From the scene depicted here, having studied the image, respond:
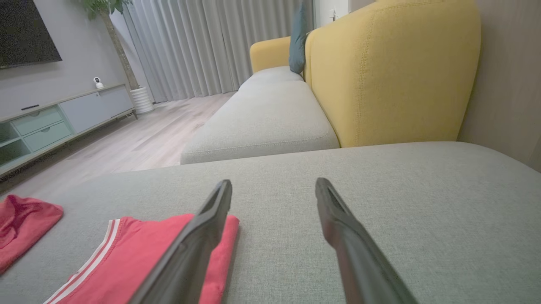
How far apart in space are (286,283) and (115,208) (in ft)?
1.216

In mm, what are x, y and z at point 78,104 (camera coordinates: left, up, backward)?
(2001, 670, -2093)

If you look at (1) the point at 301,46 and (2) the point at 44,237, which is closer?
(2) the point at 44,237

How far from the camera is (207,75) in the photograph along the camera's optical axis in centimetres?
364.6

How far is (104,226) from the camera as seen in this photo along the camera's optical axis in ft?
1.178

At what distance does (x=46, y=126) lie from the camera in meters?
1.788

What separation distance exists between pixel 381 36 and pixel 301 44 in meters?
1.366

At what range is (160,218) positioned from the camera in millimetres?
349

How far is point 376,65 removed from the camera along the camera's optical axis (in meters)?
0.492

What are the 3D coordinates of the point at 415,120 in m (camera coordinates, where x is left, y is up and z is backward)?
(-0.381, 0.127, -0.540)

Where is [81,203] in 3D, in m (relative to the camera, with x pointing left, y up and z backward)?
(0.422, -0.078, -0.451)

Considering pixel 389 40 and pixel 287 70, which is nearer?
pixel 389 40

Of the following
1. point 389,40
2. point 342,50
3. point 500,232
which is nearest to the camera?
point 500,232

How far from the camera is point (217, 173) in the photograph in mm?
461

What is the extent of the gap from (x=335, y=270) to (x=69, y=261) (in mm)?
388

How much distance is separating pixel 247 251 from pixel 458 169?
0.385 meters

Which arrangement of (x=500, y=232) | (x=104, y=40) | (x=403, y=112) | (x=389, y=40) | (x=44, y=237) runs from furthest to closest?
(x=104, y=40) → (x=403, y=112) → (x=389, y=40) → (x=44, y=237) → (x=500, y=232)

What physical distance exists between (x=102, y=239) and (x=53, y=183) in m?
1.783

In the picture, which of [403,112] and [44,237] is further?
[403,112]

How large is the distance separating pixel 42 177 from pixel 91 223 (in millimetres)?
1988

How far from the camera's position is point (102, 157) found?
1.809 metres

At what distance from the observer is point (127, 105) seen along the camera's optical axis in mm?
2774

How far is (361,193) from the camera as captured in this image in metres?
0.328
